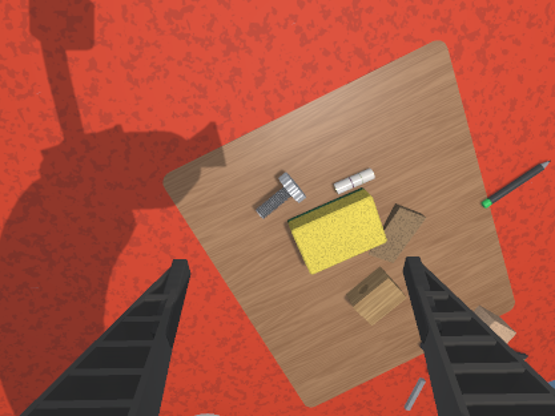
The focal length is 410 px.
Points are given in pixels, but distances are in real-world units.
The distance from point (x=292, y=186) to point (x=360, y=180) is 9.0 cm.
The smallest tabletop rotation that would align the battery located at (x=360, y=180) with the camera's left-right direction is 23 deg.
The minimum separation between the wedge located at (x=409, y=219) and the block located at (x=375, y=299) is 1.1 cm.
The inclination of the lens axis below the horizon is 68 deg.
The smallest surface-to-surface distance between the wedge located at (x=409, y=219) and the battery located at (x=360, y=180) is 5.1 cm.
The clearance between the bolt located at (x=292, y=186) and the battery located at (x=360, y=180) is 3.9 cm.
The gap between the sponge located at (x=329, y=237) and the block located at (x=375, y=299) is 5.3 cm.
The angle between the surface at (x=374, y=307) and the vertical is 90 deg.
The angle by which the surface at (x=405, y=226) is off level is 11 deg.
